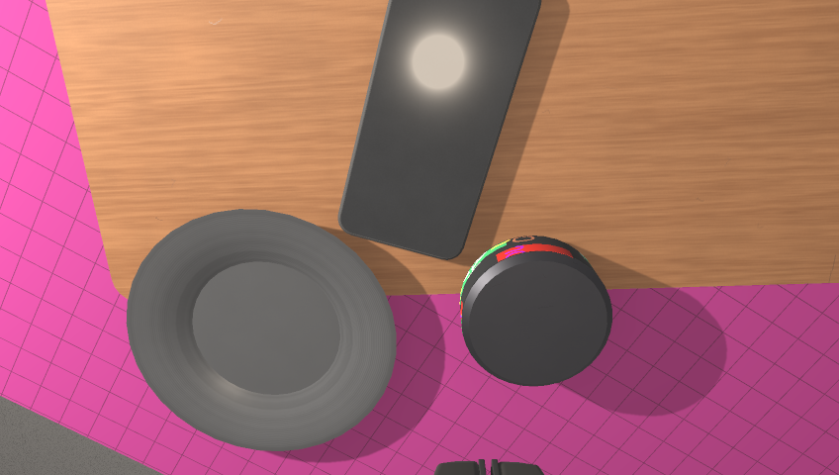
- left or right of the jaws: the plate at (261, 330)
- left
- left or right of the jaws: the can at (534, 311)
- right
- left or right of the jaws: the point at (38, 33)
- left
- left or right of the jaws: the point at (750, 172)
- right
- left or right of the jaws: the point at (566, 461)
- right
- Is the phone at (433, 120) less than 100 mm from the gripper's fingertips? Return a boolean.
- false
